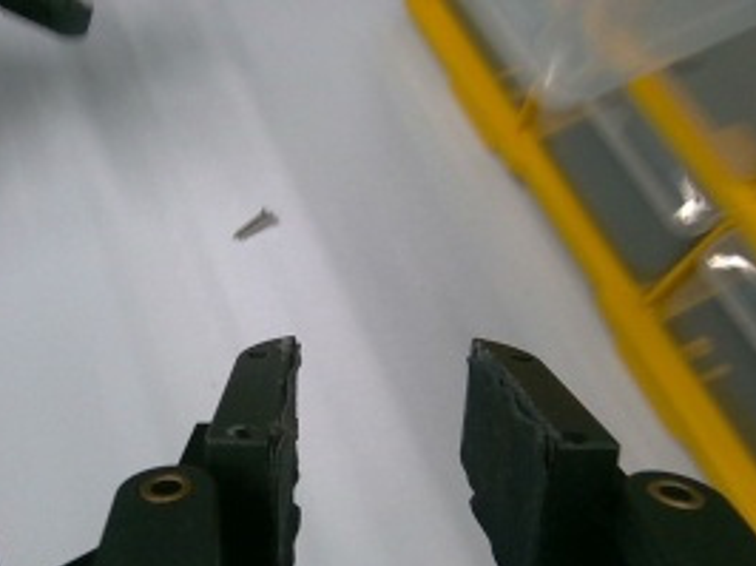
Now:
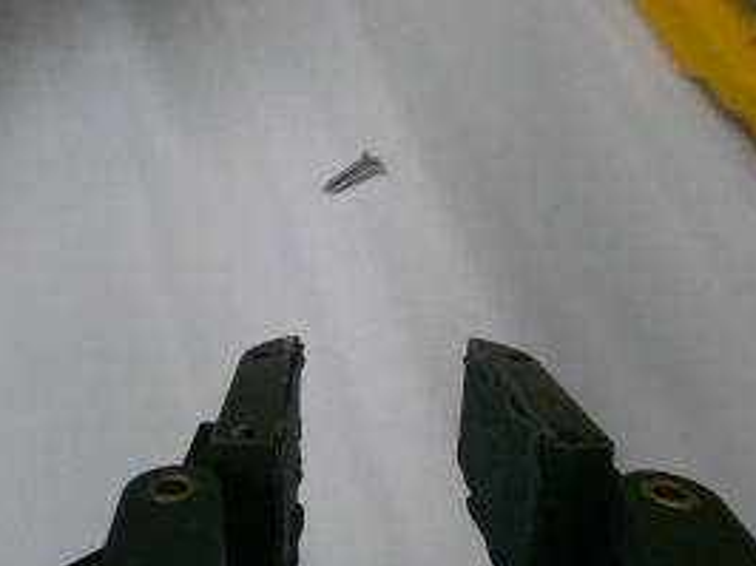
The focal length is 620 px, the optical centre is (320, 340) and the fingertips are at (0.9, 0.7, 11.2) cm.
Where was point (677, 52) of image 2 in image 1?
[482, 131]
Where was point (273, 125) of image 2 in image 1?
[195, 186]
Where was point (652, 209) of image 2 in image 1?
[468, 244]
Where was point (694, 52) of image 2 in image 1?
[490, 133]
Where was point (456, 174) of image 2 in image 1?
[330, 224]
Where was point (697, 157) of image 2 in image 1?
[497, 207]
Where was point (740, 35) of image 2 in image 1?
[513, 124]
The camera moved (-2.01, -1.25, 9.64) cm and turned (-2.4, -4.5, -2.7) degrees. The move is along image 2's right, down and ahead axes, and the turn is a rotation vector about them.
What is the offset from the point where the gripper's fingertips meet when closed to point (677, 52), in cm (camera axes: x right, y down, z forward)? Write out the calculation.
Same point in image 1: (482, 131)
Lens distortion: small
Corrected for the turn = (482, 131) rotated by (2.4, 4.5, 2.7) degrees = (549, 105)
Shift in x = 549 - 677 = -128 px
Pixels from centre = 549 - 320 = 229 px
Depth = (focal length × move right - pixels from centre × move ahead) / shift = (620 × (-2.01) - 229 × 9.64) / (-128) = (-1246.2 - 2207.56) / (-128) = -3453.76 / (-128) = 27.0 cm
Right of the camera ≈ 15.7 cm
Down from the camera ≈ -12.7 cm
Offset = (right, down, depth) - fingertips = (15.7, -12.7, 27.0) - (0.9, 0.7, 11.2) = (14.8, -13.4, 15.8) cm
Between the fingers? no
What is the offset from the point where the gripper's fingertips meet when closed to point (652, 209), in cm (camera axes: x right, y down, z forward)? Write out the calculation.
Same point in image 1: (468, 244)
Lens distortion: small
Corrected for the turn = (468, 244) rotated by (2.4, 4.5, 2.7) degrees = (527, 223)
Shift in x = 527 - 652 = -125 px
Pixels from centre = 527 - 320 = 207 px
Depth = (focal length × move right - pixels from centre × move ahead) / shift = (620 × (-2.01) - 207 × 9.64) / (-125) = (-1246.2 - 1995.48) / (-125) = -3241.68 / (-125) = 25.9 cm
Right of the camera = (x - centre x) × depth / focal length = (652 - 320) × 25.9 / 620 = 13.9 cm
Down from the camera = (y - centre y) × depth / focal length = (209 - 340) × 25.9 / 620 = -5.5 cm
Offset = (right, down, depth) - fingertips = (13.9, -5.5, 25.9) - (0.9, 0.7, 11.2) = (13.0, -6.2, 14.7) cm
Between the fingers? no
